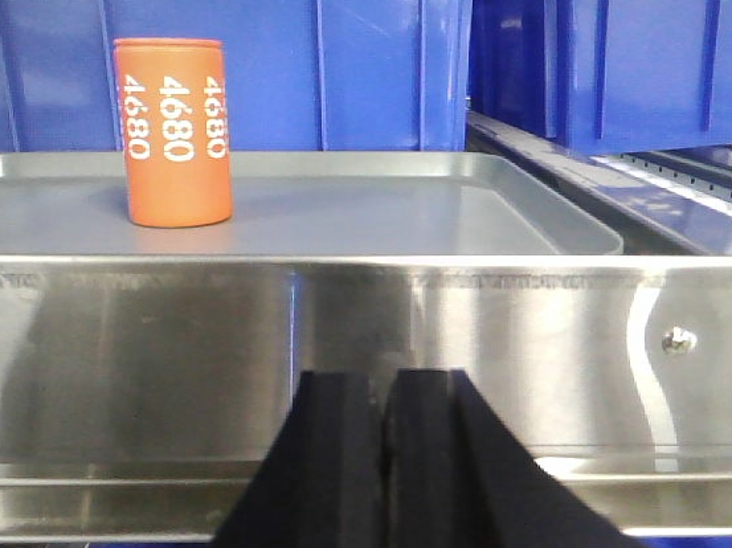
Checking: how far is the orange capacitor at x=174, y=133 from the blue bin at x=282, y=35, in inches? 6.7 in
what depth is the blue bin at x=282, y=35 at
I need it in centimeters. 42.0 cm
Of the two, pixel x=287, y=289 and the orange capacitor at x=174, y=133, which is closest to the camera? pixel x=287, y=289
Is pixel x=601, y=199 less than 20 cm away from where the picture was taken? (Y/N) N
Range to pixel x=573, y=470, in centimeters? 22.0 cm
